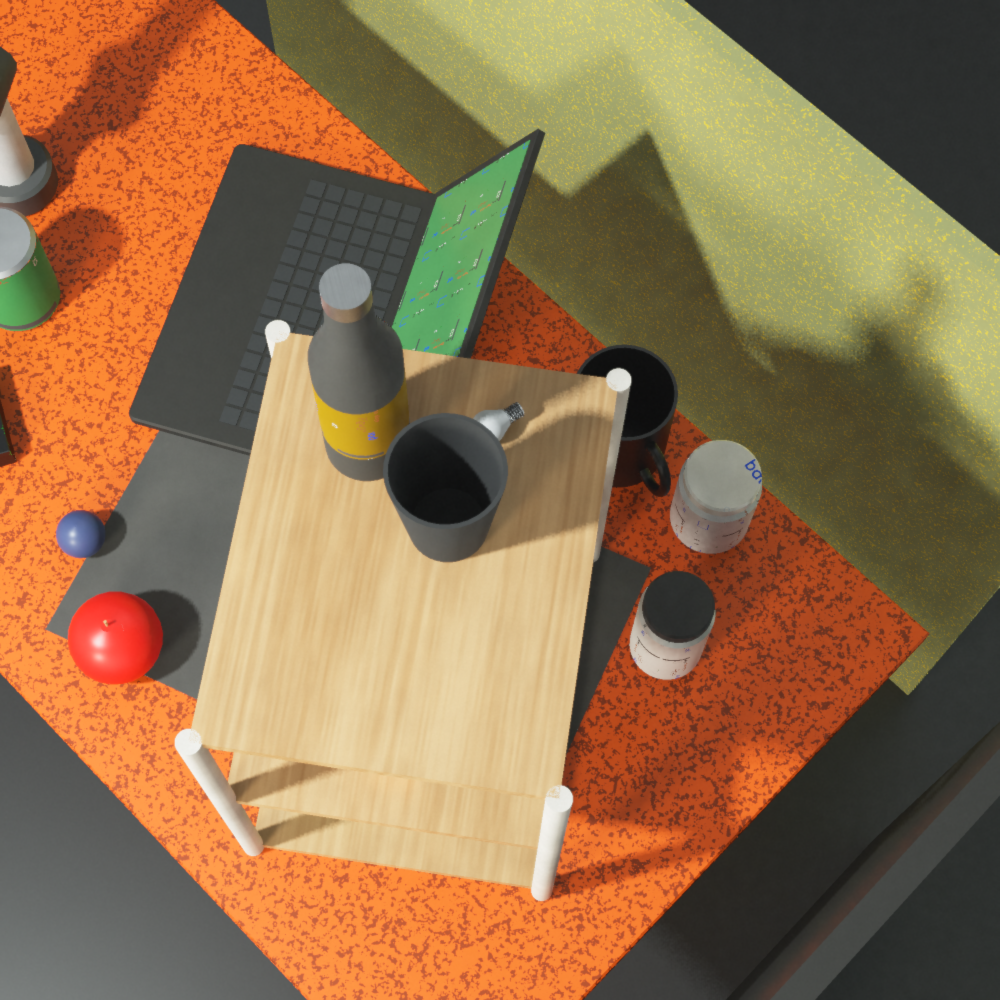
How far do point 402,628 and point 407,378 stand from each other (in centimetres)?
18.4

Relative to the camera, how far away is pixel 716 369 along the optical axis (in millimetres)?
2025

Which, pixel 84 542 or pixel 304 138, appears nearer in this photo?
pixel 84 542

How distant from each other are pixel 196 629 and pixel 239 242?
0.379 metres

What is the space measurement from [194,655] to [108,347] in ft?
1.028

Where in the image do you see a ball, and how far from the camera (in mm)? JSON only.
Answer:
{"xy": [80, 534], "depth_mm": 1603}

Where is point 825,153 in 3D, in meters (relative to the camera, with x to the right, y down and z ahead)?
(0.274, -0.292, 1.551)

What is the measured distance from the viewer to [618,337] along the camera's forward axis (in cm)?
217.1

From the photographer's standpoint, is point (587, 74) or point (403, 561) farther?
point (587, 74)

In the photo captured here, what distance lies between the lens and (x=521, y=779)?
1196 millimetres

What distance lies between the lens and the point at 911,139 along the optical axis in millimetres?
2566

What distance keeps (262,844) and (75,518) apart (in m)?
0.329

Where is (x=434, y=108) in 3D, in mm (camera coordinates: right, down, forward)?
(-75, -447, 2104)

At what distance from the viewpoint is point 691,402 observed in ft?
7.031

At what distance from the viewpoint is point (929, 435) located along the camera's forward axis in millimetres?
1763

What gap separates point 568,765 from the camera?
157.7 cm

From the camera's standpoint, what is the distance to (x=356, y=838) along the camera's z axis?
1541 millimetres

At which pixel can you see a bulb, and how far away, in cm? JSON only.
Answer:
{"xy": [500, 418], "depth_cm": 126.4}

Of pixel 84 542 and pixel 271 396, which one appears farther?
pixel 84 542
